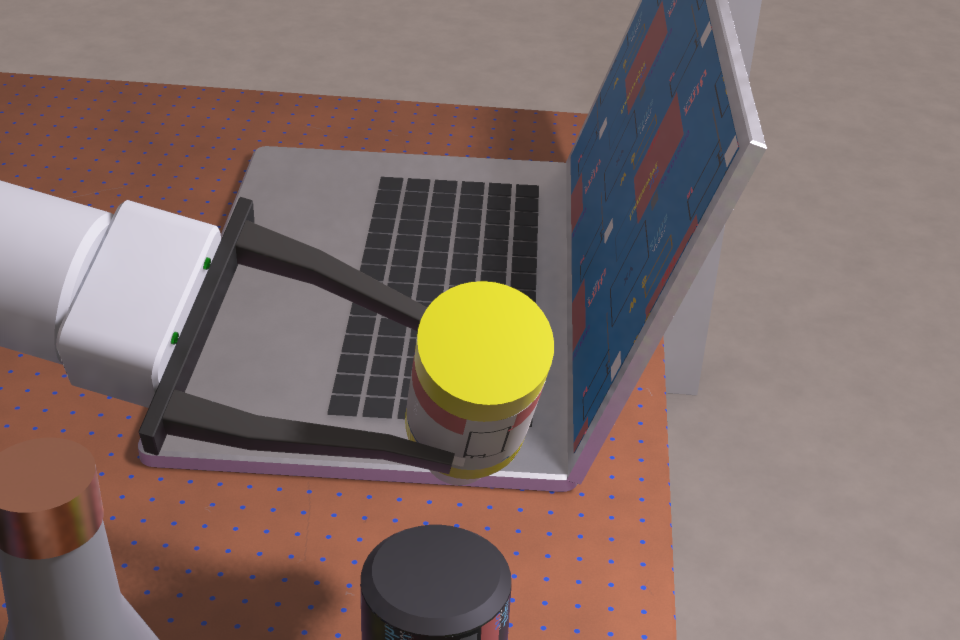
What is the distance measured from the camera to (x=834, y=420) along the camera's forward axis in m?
2.042

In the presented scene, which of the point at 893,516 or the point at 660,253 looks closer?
the point at 660,253

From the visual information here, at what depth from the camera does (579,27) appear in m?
3.235

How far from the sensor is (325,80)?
9.666 feet

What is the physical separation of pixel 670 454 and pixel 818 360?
0.359m

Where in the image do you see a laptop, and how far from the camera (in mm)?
[500,224], 899 mm

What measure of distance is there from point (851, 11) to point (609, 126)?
2730 millimetres

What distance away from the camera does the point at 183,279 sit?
0.511 meters

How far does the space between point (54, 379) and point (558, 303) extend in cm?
29.9

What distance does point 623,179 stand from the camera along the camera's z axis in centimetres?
78.3

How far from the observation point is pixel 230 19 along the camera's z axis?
10.498ft

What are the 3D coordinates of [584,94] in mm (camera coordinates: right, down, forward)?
(228, -491, 2935)

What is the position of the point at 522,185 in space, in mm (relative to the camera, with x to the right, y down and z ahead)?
(30, -94, 941)

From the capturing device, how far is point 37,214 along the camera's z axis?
509 mm

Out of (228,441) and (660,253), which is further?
(660,253)

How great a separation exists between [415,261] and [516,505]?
0.218m

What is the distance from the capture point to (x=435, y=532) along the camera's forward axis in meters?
0.486

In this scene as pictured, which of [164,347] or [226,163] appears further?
[226,163]
